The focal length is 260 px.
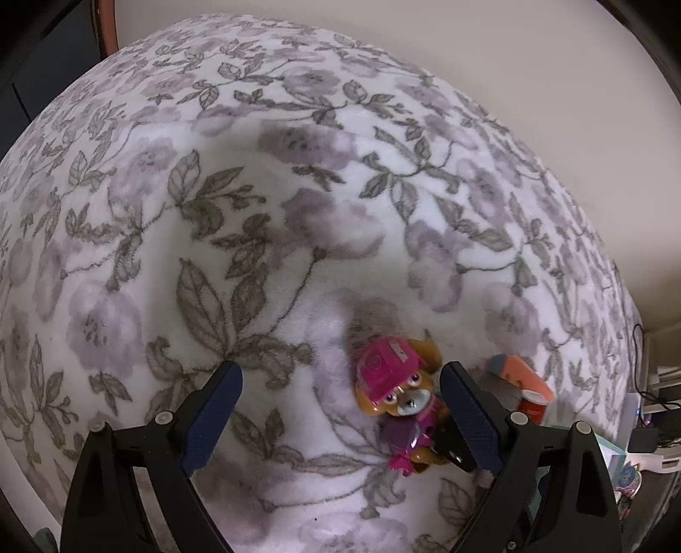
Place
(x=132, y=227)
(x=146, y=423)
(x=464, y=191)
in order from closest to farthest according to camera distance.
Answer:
(x=146, y=423) → (x=132, y=227) → (x=464, y=191)

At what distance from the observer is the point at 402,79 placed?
23.7 cm

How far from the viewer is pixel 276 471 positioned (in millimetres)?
112

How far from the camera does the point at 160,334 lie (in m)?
0.118

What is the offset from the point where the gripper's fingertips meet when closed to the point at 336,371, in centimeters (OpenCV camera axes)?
(-0.2, 0.7, 0.3)

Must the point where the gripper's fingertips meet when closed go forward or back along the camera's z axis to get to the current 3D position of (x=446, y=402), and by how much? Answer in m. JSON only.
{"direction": "back", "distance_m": 0.030}

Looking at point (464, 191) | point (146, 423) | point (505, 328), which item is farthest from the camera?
point (464, 191)

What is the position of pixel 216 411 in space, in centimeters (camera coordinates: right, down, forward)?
(-4.6, 4.4, 8.3)

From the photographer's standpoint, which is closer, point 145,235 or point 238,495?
point 238,495

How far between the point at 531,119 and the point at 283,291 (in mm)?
409

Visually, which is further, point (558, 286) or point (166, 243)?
point (558, 286)

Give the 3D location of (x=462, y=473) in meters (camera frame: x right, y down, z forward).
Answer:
(0.082, 0.121, 0.130)

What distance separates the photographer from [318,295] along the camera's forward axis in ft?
0.469

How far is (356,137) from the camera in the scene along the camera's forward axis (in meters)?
0.176

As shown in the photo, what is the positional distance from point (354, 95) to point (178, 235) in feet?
0.679

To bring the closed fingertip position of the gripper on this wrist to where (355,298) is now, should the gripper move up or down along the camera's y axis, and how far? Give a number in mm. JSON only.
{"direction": "up", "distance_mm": 31}

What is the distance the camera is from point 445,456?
0.101 m

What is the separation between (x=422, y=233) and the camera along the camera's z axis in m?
0.170

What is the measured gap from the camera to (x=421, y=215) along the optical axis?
17.3cm

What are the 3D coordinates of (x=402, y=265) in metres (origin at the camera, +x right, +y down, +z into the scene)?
(0.039, -0.017, 0.159)

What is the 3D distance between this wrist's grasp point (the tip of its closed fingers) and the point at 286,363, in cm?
2.7

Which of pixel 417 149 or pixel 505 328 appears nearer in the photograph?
pixel 505 328

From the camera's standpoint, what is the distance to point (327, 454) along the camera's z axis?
0.120 meters

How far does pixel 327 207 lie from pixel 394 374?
0.355ft

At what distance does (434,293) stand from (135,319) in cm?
18.3

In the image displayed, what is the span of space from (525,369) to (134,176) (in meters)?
0.311

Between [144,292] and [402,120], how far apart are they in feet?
0.830
